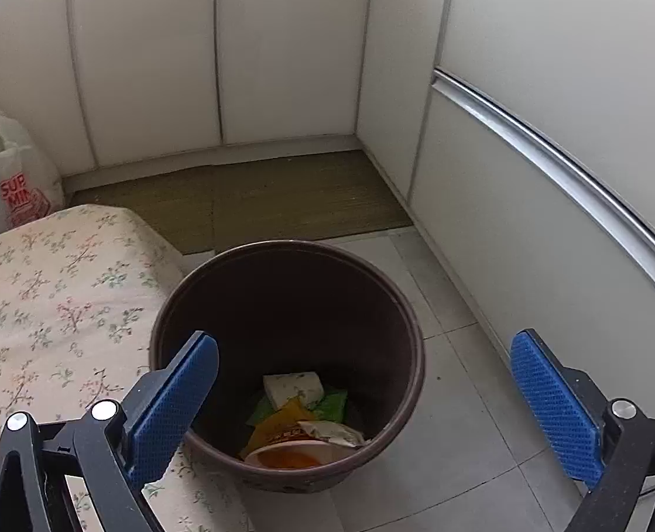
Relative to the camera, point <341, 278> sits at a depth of 41.0 cm.
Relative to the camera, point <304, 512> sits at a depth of 43.4 cm.
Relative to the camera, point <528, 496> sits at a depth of 42.2 cm.
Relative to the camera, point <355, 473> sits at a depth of 47.9 cm.
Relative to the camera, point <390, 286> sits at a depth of 36.4 cm.
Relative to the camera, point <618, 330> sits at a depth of 30.0 cm.
